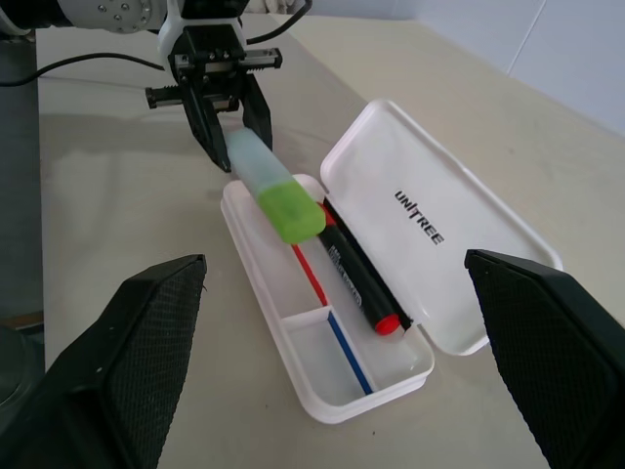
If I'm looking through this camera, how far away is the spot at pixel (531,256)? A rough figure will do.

Estimated at 22 cm.

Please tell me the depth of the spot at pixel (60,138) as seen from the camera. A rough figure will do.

Somewhere near 36 cm.

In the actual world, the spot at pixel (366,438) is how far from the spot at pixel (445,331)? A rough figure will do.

roughly 8 cm

